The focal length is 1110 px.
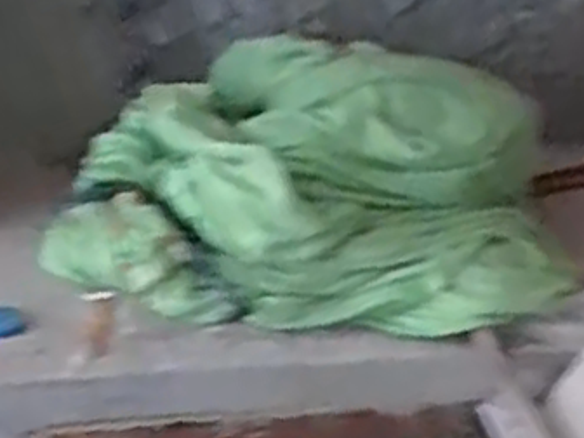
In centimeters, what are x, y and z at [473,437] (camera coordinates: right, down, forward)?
(21.1, 25.3, 127.2)

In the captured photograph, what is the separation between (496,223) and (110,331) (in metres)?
0.44

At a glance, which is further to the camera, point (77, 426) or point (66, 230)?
point (66, 230)

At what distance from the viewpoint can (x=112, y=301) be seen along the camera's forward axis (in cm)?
122.8

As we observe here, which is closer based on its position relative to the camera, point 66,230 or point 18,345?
point 18,345

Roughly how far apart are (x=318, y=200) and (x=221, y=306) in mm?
156

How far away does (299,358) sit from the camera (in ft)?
3.86

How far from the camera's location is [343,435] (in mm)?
1245

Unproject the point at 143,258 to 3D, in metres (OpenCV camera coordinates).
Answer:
(-0.162, 0.043, 1.226)

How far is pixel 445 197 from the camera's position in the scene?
4.008 feet

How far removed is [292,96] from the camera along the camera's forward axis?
1.30 metres

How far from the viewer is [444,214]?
1221mm

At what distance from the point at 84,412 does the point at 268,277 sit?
23.8 centimetres

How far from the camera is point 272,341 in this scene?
1.20 m

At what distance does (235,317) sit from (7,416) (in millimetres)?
254

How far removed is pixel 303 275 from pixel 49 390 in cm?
29.0

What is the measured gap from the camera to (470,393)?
1216 mm

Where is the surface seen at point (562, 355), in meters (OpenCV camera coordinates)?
(0.297, 0.150, 1.203)

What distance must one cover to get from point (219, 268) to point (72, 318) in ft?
0.57

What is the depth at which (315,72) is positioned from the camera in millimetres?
1289
